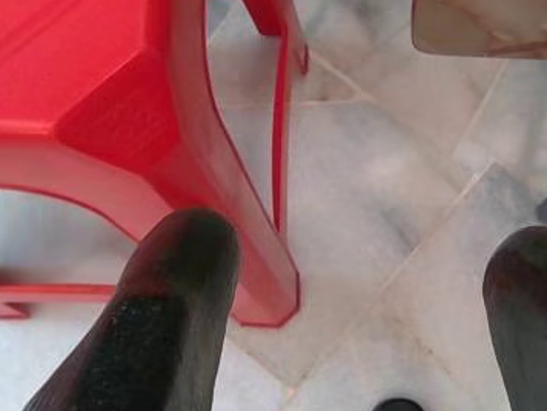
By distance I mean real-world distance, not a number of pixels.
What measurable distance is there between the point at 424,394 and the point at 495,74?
37.7 cm

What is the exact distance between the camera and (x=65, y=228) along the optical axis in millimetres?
705

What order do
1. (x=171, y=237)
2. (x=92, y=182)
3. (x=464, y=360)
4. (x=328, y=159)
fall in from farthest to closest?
(x=328, y=159) → (x=464, y=360) → (x=92, y=182) → (x=171, y=237)

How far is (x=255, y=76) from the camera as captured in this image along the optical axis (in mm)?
738

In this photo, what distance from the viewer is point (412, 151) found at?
2.304 feet

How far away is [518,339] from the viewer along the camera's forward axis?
0.09m

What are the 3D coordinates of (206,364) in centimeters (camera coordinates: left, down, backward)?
(0.9, 2.1, -8.3)

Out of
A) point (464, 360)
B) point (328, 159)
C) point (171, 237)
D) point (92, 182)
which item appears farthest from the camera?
point (328, 159)

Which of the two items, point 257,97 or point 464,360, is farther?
point 257,97

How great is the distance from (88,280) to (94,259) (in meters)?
0.02

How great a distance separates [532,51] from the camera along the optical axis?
454 millimetres

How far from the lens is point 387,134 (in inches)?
27.98

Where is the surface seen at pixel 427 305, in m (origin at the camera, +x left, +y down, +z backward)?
(-0.166, 0.108, -0.652)

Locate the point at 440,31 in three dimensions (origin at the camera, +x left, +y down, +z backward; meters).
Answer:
(-0.121, -0.126, -0.444)

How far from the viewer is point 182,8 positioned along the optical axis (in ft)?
0.94

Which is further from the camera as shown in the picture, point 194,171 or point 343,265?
point 343,265

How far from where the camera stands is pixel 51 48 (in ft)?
0.84

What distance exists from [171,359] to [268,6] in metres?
0.63

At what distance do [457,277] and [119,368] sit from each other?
2.090 feet

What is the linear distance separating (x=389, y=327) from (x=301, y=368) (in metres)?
0.10

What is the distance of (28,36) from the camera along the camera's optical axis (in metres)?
0.26

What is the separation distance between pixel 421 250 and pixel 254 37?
32.1cm

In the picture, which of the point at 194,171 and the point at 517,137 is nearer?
the point at 194,171
